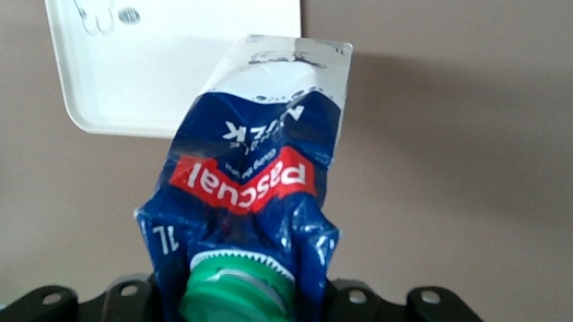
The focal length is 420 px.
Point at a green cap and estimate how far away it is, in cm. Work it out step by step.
Pixel: (237, 302)
Edges: (181, 301), (291, 314)
Span in the image = √((291 − 181)² + (314 − 301)²) = 111 px
Real span ≈ 2.9 cm
Distance from the camera = focal length × real span ÷ span in the image = 420 × 2.9 ÷ 111 = 11.0 cm
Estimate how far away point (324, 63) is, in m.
0.204
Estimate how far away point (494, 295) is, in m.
0.446
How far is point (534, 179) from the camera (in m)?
0.402
